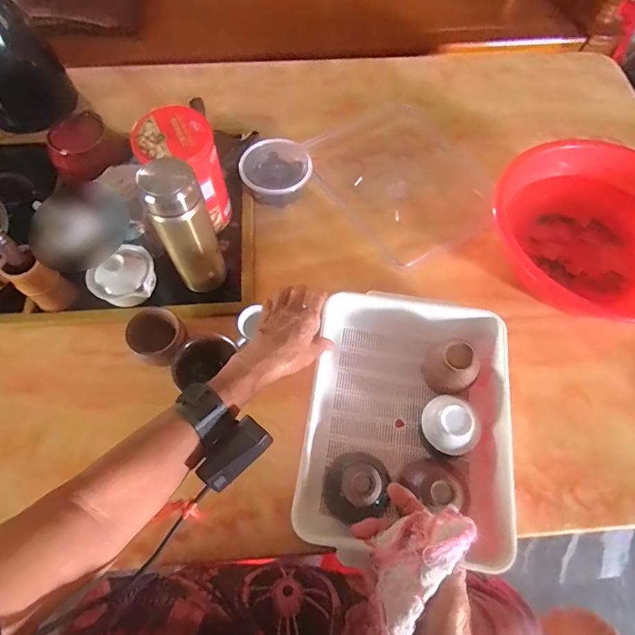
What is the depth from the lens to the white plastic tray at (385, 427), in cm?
53.8
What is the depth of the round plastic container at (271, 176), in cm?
70.9
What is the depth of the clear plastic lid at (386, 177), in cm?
75.2
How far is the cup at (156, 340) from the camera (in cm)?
56.7
